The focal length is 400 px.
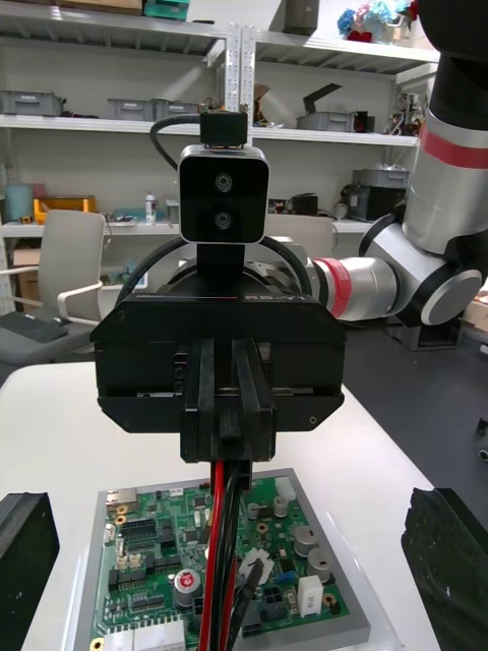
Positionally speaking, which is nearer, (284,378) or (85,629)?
(284,378)

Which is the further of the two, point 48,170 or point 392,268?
point 48,170

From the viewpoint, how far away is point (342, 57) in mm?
2328

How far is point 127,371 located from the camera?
173mm

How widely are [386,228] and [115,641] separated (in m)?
0.393

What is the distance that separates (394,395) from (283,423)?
2.314 m

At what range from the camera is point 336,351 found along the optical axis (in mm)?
177

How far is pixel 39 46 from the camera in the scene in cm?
214.6

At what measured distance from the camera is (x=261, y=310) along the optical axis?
17.1cm

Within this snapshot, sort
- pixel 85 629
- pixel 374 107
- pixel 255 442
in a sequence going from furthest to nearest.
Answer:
pixel 374 107 → pixel 85 629 → pixel 255 442

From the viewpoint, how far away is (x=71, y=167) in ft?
8.087

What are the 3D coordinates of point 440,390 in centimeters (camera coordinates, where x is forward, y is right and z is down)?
(236.5, 119.3, 39.5)

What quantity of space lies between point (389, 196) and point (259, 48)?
1277 millimetres

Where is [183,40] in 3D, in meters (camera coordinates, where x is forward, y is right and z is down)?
(2.076, -0.300, -1.495)

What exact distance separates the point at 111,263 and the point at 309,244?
1.371 meters

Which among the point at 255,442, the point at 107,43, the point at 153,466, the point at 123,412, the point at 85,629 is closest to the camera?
the point at 255,442

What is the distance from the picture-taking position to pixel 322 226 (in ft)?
6.326

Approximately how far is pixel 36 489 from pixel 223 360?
51.9 cm

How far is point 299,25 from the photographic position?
201.9 cm

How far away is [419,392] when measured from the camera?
2332 millimetres

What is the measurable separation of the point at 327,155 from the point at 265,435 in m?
3.104

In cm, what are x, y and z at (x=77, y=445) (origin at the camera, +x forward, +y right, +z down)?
(65.2, -26.7, 19.9)

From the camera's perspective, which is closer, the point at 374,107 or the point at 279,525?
the point at 279,525
